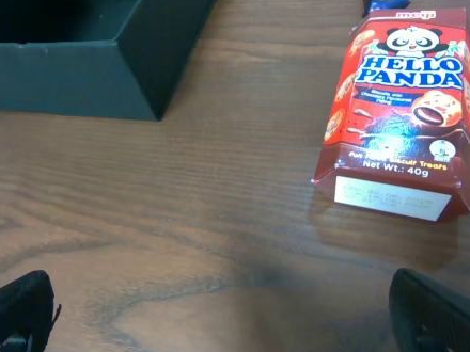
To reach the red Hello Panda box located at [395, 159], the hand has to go right.
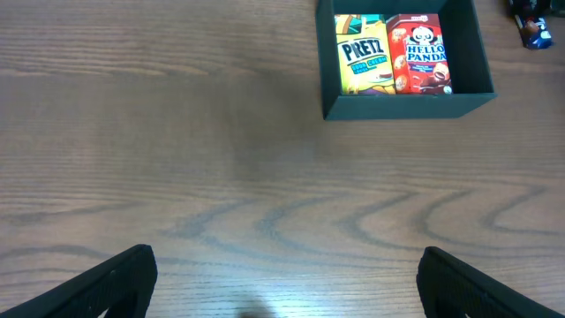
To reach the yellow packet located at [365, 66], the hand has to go right.
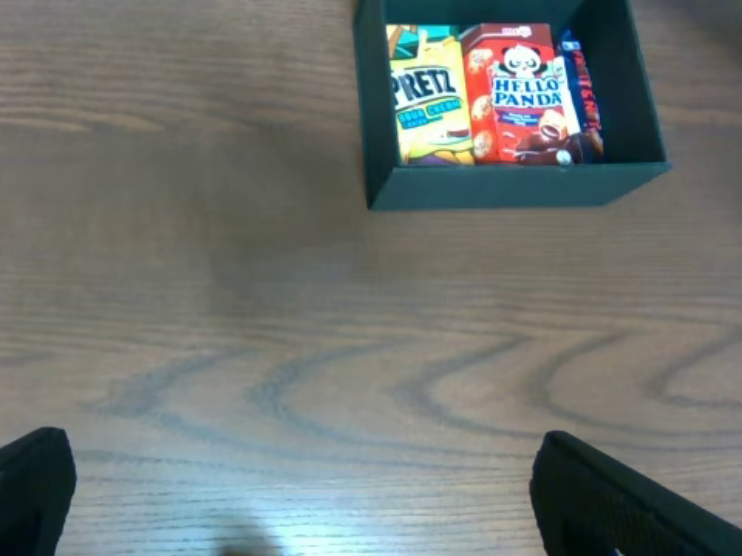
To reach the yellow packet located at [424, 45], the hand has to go right.
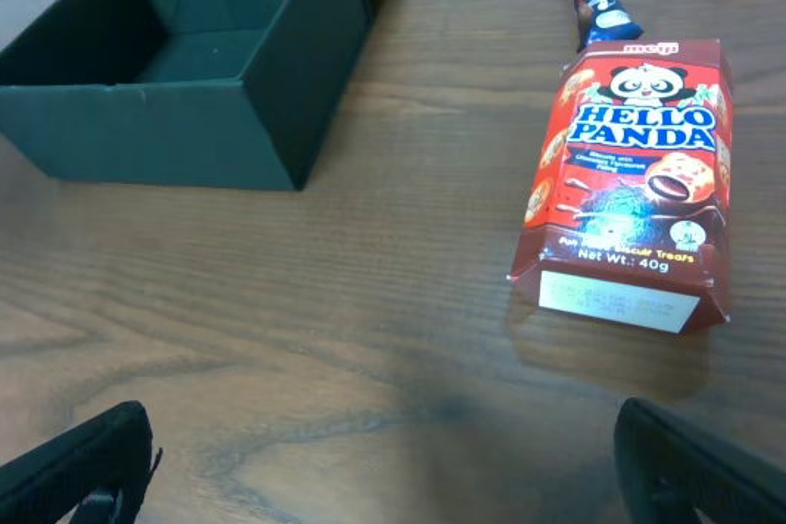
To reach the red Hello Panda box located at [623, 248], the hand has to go right.
